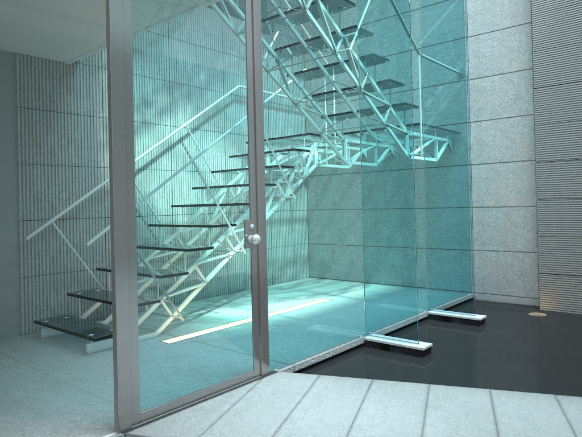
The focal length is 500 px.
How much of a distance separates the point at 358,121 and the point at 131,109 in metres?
1.70

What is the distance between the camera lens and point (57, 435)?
6.45 ft

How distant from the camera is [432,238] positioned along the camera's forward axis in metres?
4.02

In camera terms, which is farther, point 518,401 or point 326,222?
point 326,222

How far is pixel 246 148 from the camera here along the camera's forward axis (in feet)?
8.36

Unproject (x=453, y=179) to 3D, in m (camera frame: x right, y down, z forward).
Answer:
(1.26, -0.17, 3.91)

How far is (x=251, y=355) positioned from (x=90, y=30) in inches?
87.7

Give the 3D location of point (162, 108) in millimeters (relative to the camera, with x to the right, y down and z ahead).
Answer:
(-551, -398, 2166)

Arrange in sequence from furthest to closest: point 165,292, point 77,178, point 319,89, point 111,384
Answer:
1. point 77,178
2. point 319,89
3. point 111,384
4. point 165,292

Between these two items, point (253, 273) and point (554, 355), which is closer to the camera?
point (253, 273)

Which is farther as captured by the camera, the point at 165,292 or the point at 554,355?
the point at 554,355

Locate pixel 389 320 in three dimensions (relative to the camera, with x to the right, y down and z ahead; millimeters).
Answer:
(631, 764, 3222)

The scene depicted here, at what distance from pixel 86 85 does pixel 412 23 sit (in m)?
2.61

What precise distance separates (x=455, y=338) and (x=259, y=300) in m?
1.60

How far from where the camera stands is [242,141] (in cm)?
252

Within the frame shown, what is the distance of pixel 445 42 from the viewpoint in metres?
3.94

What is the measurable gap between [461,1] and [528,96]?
115 cm

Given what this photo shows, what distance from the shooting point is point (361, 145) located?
3.35 m

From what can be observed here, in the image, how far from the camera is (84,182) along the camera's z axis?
3.95 meters

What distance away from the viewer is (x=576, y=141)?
4.04m

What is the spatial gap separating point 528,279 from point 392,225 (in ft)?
6.54

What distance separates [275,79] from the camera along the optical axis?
272cm

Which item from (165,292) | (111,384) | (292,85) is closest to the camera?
(165,292)
